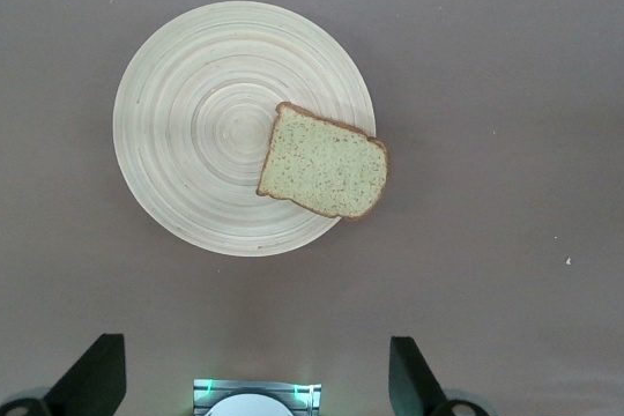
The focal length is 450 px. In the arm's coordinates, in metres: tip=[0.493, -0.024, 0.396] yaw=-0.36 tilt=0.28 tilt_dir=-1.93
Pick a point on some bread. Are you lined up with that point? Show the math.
Bread: at (324, 165)
Where the gripper would land: (277, 113)
Offset right in the image ≈ 0.052 m
Offset up in the image ≈ -0.058 m
Image right, in the arm's axes = (cos(yaw), sin(yaw)) = (cos(-0.36), sin(-0.36)) = (0.936, -0.352)
Image up, in the arm's axes = (-sin(yaw), cos(yaw)) = (0.352, 0.936)
Move = offset right · image right + offset up · image up = 0.052 · (0.936, -0.352) + (-0.058) · (0.352, 0.936) = (0.028, -0.073) m
Target = tip + move = (0.493, -0.024) + (0.028, -0.073) = (0.521, -0.097) m
Length of the move = √(0.028² + (-0.073)²) = 0.078 m
Lined up (within 0.02 m)? 0.078 ≥ 0.02, so no
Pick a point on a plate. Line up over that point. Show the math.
Plate: at (203, 87)
Where the gripper would land: (277, 113)
Offset right in the image ≈ -0.084 m
Offset up in the image ≈ 0.029 m
Image right, in the arm's axes = (cos(yaw), sin(yaw)) = (cos(-0.36), sin(-0.36)) = (0.936, -0.352)
Image up, in the arm's axes = (-sin(yaw), cos(yaw)) = (0.352, 0.936)
Move = offset right · image right + offset up · image up = -0.084 · (0.936, -0.352) + 0.029 · (0.352, 0.936) = (-0.068, 0.057) m
Target = tip + move = (0.493, -0.024) + (-0.068, 0.057) = (0.425, 0.033) m
Length of the move = √((-0.068)² + 0.057²) = 0.089 m
Already lined up (within 0.02 m)? 0.089 ≥ 0.02, so no
